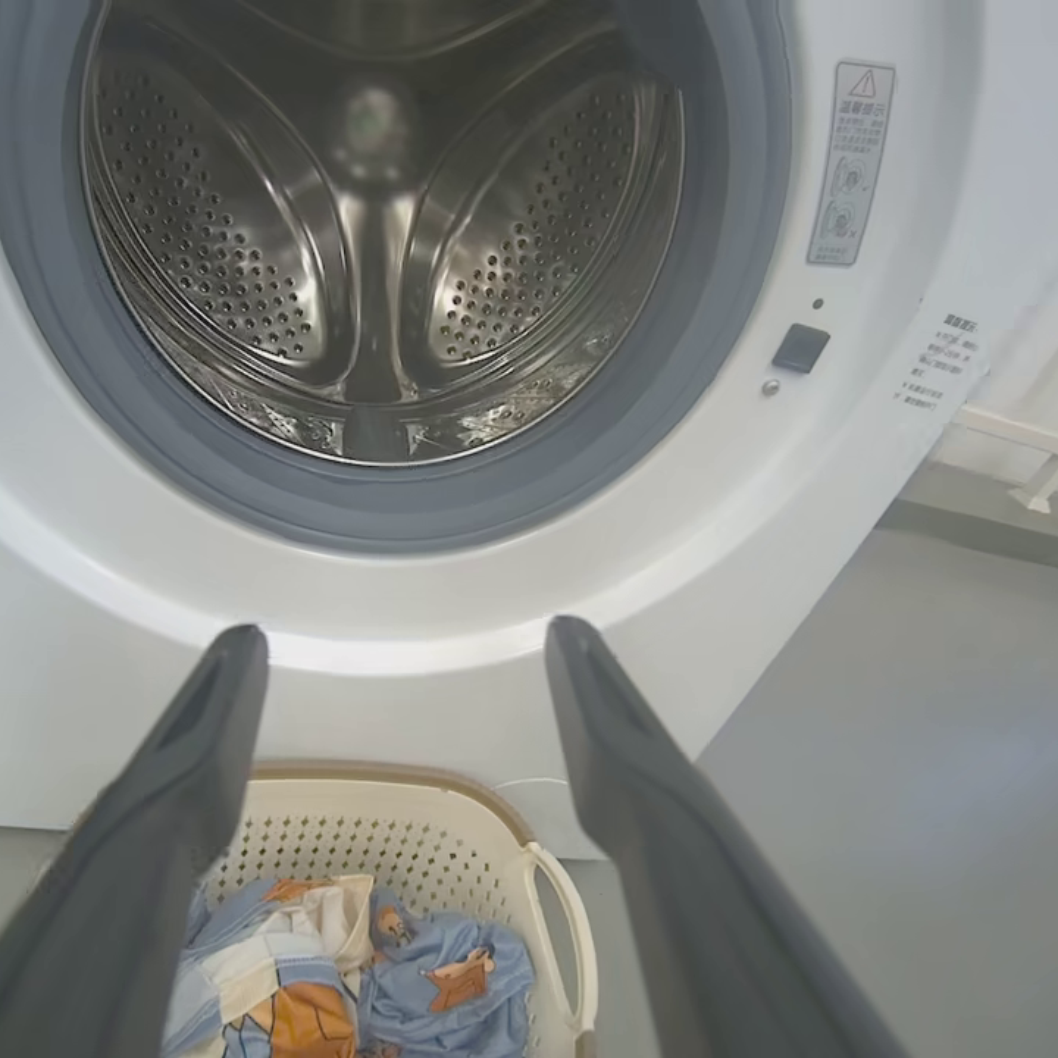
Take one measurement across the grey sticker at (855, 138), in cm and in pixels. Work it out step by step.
Physical span ≈ 7.8 cm
Opposite edges: (835, 267), (868, 64)
Apparent span = sqrt((868 - 835)^2 + (267 - 64)^2) = 206 px
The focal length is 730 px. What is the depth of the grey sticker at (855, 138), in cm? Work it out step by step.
Distance = focal length * physical span / apparent span = 730 * 7.8 / 206 = 27.6 cm
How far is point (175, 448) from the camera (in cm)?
33.5
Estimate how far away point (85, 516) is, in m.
0.348
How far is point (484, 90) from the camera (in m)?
0.487
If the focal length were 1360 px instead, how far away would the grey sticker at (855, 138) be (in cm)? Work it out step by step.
Distance = focal length * physical span / apparent span = 1360 * 7.8 / 206 = 51.5 cm
